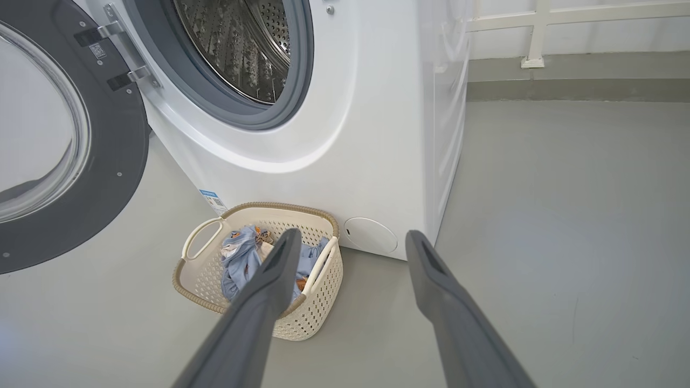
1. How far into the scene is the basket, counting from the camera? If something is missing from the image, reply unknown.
0.531 metres
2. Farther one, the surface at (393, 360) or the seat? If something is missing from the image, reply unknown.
unknown
